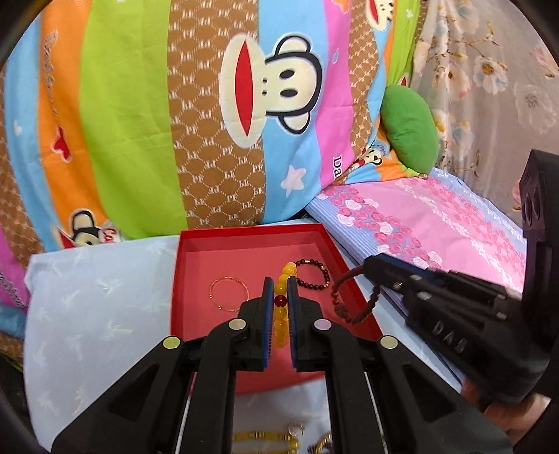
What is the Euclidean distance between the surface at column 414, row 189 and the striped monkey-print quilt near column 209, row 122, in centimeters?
The distance is about 59.3 centimeters.
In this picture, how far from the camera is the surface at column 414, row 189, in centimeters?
It's about 56.2 centimeters away.
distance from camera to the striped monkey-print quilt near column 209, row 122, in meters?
0.273 meters from the camera.
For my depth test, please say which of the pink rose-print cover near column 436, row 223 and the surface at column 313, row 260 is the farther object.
My answer is the pink rose-print cover near column 436, row 223.
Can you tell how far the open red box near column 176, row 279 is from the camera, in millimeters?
The open red box near column 176, row 279 sits about 250 millimeters away.
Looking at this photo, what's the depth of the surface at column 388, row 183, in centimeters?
Depth: 56.1 centimeters.
